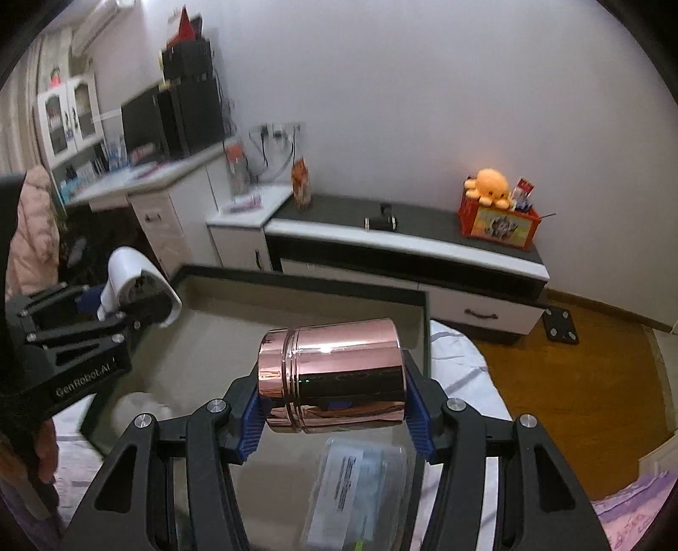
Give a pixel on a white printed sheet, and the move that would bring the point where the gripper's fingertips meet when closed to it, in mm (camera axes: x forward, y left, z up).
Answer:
(458, 365), offset (98, -119, -36)

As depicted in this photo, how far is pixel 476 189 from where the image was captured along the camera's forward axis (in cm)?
84.2

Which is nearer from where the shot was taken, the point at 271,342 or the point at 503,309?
the point at 271,342

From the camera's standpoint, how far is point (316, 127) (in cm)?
100.3

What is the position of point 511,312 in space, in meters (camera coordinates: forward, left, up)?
(0.896, -0.731, -0.089)

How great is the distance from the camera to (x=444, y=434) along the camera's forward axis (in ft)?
0.214

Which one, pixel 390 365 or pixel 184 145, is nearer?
pixel 390 365

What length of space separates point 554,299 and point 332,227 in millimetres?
1380

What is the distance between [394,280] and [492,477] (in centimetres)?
84.4

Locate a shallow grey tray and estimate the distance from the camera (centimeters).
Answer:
(305, 284), 25.5 centimeters

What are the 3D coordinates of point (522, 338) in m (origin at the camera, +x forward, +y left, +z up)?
(1.023, -0.920, -0.232)

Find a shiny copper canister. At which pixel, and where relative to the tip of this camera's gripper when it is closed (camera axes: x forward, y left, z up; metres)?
(335, 377), offset (-0.044, 0.001, 0.007)

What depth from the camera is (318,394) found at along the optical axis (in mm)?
84

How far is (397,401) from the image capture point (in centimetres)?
8.5

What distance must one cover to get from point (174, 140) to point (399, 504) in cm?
129.2

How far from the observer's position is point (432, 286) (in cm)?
92.7

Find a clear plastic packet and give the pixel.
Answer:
(356, 492)

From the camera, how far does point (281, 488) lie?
0.155m

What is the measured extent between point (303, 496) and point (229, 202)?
4.097 feet

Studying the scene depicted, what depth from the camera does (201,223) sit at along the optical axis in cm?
103.1

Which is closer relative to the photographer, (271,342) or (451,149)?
(271,342)
